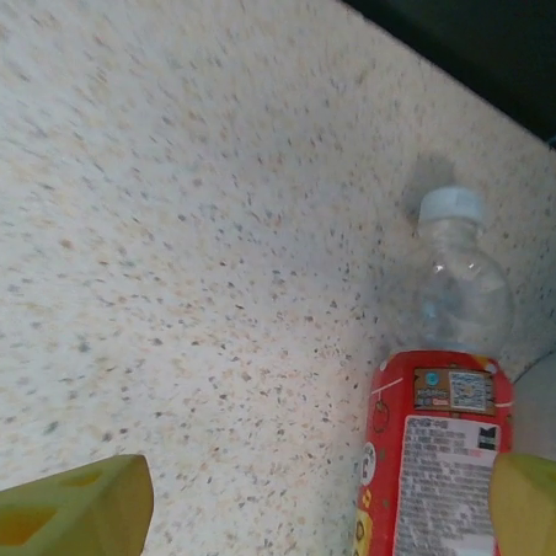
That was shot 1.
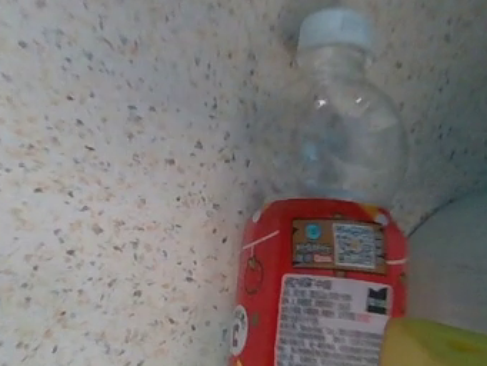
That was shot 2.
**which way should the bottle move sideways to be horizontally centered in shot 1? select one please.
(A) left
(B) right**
A

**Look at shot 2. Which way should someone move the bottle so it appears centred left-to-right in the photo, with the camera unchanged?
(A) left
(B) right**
A

